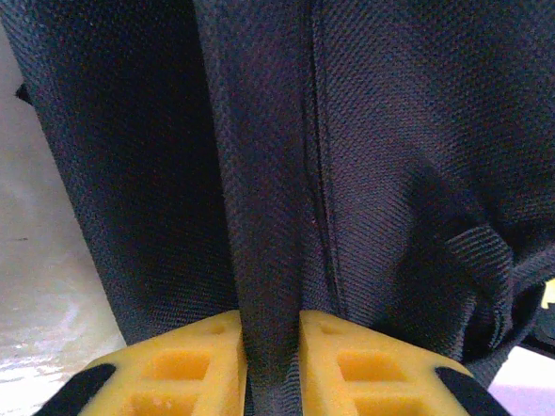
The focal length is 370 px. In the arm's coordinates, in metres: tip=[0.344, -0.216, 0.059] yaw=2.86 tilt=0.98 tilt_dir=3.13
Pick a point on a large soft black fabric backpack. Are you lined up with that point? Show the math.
Large soft black fabric backpack: pixel (282, 138)
Going straight down, the gripper lands at: (236, 289)
Error right in the picture ~ -0.008 m, ignoring height (the point only appears right of the landing spot because of the viewpoint)
Error up in the picture ~ 0.045 m
Picture right, in the arm's axes = (cos(yaw), sin(yaw)) = (cos(2.86), sin(2.86)) = (-0.961, 0.278)
Picture up, in the arm's axes = (-sin(yaw), cos(yaw)) = (-0.278, -0.961)
Move = error right * picture right + error up * picture up = -0.008 * (-0.961, 0.278) + 0.045 * (-0.278, -0.961) = (-0.005, -0.045) m
New position = tip + move = (0.344, -0.216) + (-0.005, -0.045) = (0.339, -0.261) m
Length of the move = sqrt((-0.005)**2 + (-0.045)**2) = 0.045 m
Lined up (within 0.02 m)? 0.045 >= 0.02, so no
